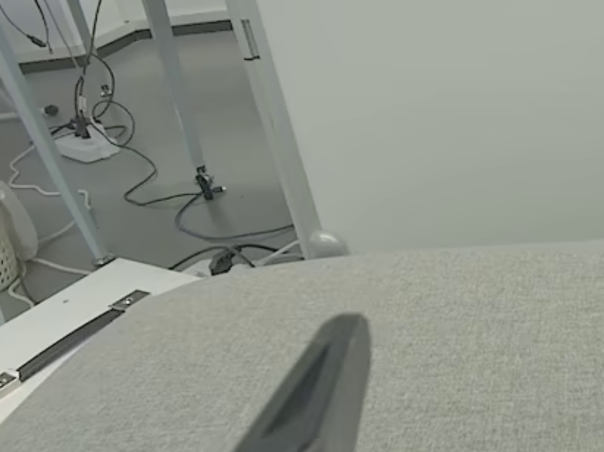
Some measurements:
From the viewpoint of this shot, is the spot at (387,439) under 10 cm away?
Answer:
no
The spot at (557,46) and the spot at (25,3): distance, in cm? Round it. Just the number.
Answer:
240
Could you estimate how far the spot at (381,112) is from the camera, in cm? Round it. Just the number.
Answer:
62
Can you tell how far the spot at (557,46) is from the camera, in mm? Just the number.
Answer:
527
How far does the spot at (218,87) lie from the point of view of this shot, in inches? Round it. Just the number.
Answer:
88
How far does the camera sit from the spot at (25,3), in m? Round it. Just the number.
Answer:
2.61
